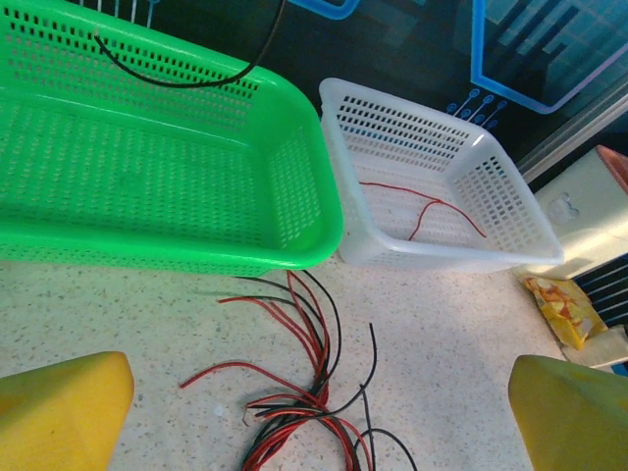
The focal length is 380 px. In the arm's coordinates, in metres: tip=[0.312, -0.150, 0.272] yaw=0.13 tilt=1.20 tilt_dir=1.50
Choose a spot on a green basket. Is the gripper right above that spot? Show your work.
Green basket: pixel (128, 172)
Going straight down, the gripper lands: below the image
Offset right in the image ~ -0.097 m
Offset up in the image ~ 0.266 m
Image right, in the arm's axes = (cos(yaw), sin(yaw)) = (cos(0.13), sin(0.13)) = (0.992, 0.130)
Image up, in the arm's axes = (-sin(yaw), cos(yaw)) = (-0.130, 0.992)
Move = offset right * image right + offset up * image up = -0.097 * (0.992, 0.130) + 0.266 * (-0.130, 0.992) = (-0.131, 0.251) m
New position = tip + move = (0.312, -0.150) + (-0.131, 0.251) = (0.181, 0.101) m
Distance to move = sqrt((-0.131)**2 + 0.251**2) = 0.283 m
Lined up (within 0.02 m)? 0.283 >= 0.02, so no
